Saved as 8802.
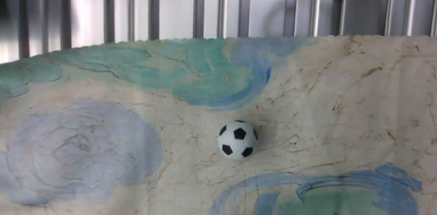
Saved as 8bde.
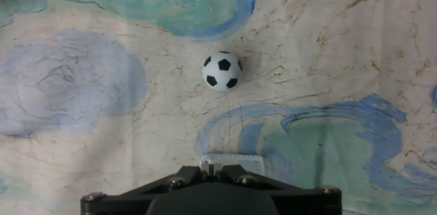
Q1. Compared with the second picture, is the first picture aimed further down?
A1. no

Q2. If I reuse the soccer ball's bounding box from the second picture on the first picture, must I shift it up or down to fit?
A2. down

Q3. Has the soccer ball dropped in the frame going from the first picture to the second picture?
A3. no

